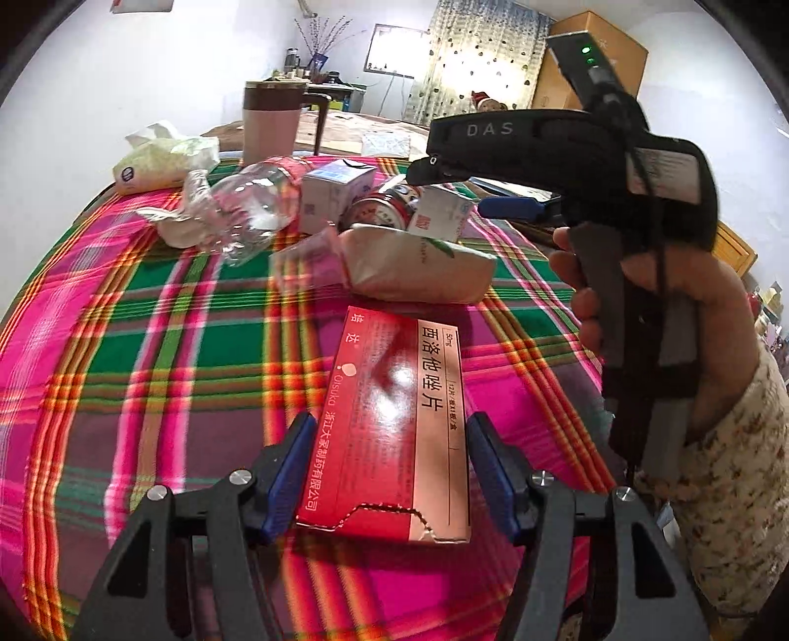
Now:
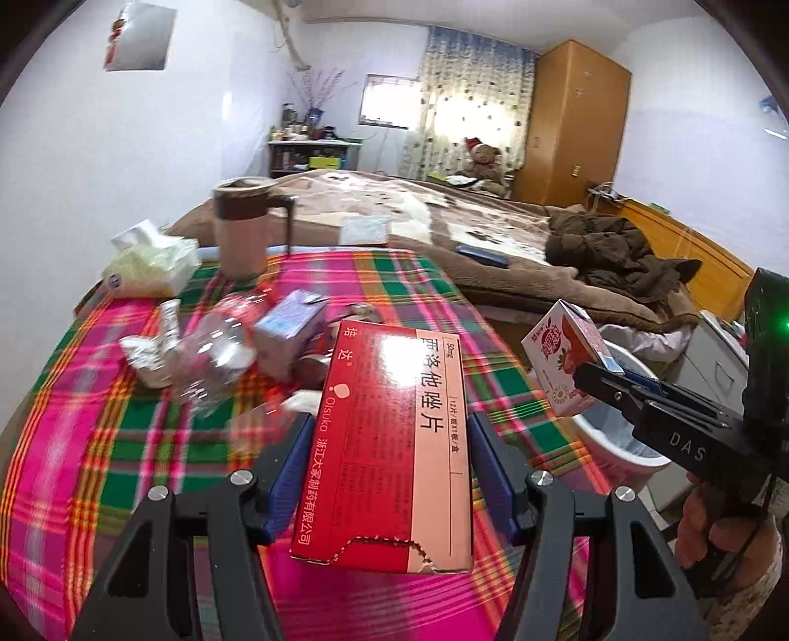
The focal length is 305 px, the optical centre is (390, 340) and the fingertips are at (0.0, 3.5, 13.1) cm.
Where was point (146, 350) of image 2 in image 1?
[167, 216]
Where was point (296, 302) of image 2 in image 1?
[341, 165]
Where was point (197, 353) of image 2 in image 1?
[233, 201]
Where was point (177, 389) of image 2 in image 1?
[203, 245]
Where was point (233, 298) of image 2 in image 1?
[276, 157]
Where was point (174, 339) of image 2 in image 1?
[206, 193]
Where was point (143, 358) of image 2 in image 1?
[165, 217]
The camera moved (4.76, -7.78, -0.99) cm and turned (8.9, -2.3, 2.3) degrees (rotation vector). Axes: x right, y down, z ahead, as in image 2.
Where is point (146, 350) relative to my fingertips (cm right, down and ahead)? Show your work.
Match in image 1: (167, 216)
Lens distortion: too large to triangulate
Estimated depth ~ 22.3 cm
Right of the camera ~ -23.4 cm
Down from the camera ~ 0.9 cm
Offset = (right, down, depth) - fingertips = (-23.4, 0.9, 22.3) - (0.0, 3.5, 13.1) = (-23.4, -2.6, 9.2) cm
Is that point where the fingertips would close? no
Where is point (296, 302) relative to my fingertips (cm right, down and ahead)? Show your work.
Match in image 1: (341, 165)
Lens distortion: too large to triangulate
Estimated depth ~ 26.2 cm
Right of the camera ~ -8.4 cm
Down from the camera ~ -3.5 cm
Offset = (right, down, depth) - fingertips = (-8.4, -3.5, 26.2) - (0.0, 3.5, 13.1) = (-8.4, -7.0, 13.1) cm
Is that point where the fingertips would close? no
